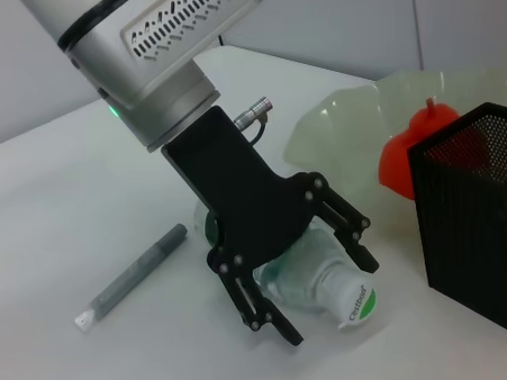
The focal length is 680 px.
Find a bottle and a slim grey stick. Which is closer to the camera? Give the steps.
Bottle: at (313, 278), depth ≈ 44.6 cm
Slim grey stick: at (151, 260), depth ≈ 56.2 cm
Compare the depths: 44.6 < 56.2
Closer to the camera: bottle
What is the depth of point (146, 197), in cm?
68.4
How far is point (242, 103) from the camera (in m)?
0.832
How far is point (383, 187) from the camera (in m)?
0.581
